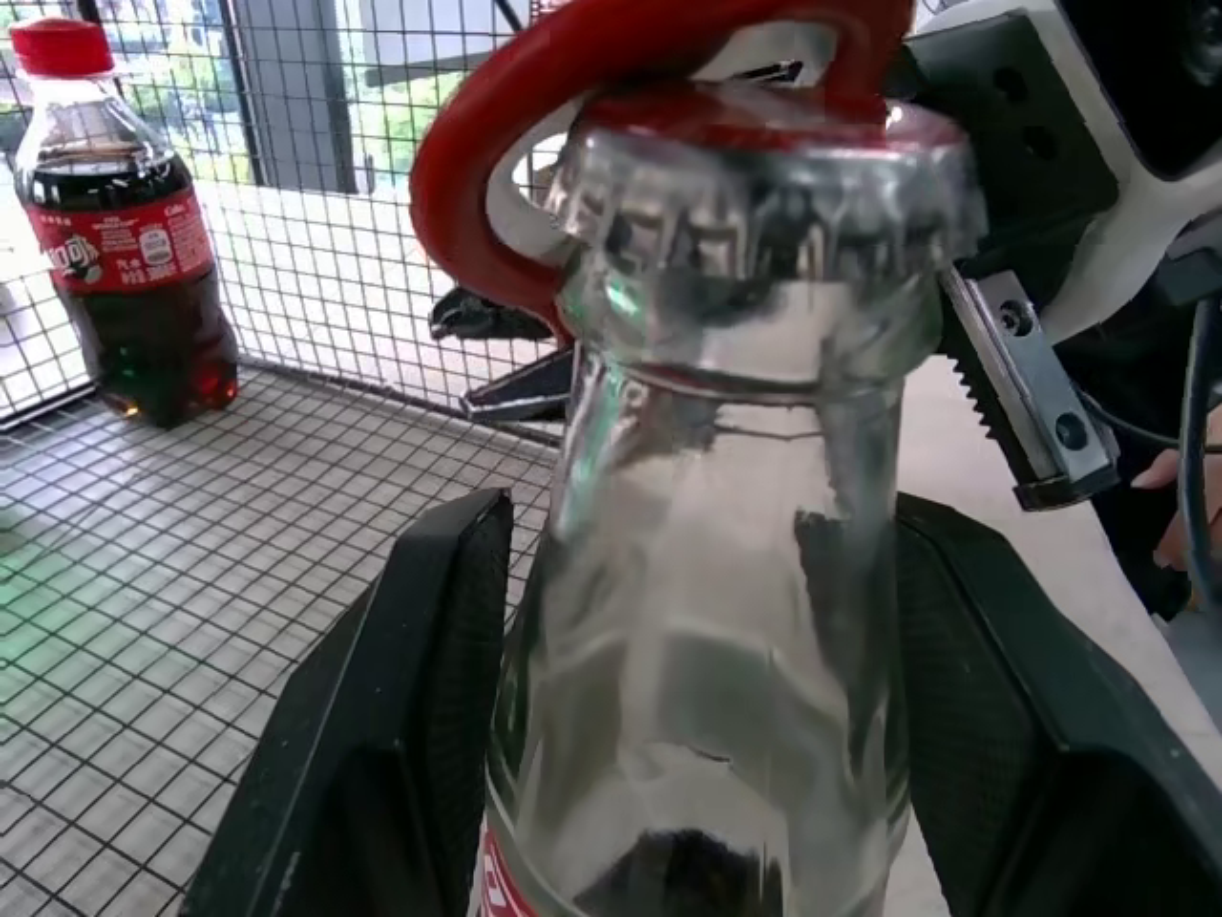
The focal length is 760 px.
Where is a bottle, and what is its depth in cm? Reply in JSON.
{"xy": [104, 186], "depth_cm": 28.5}
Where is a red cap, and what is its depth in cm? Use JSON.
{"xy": [65, 48], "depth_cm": 26.8}
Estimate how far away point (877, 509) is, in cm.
7.4
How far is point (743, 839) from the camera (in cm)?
7.7
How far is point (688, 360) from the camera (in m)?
0.07
